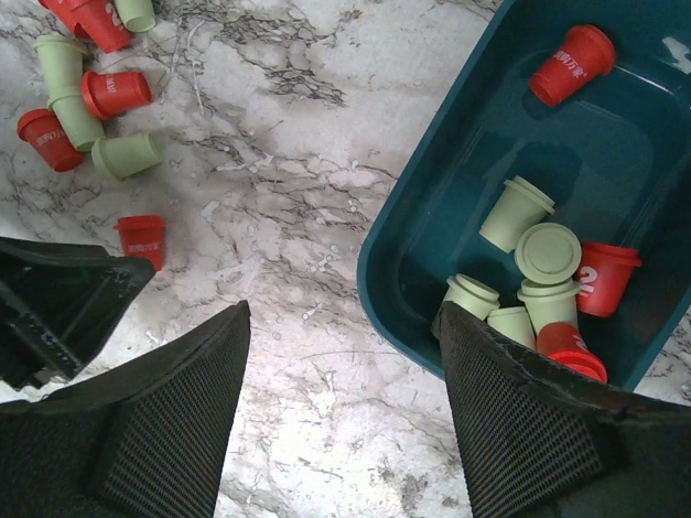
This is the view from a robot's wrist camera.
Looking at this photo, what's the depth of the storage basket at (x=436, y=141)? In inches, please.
10.2 inches
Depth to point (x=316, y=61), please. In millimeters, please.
330 millimeters
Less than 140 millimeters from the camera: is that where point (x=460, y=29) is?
no
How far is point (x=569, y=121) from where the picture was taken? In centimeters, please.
29.1 centimeters
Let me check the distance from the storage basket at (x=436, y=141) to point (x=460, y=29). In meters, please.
0.112 meters
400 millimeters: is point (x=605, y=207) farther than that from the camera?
no
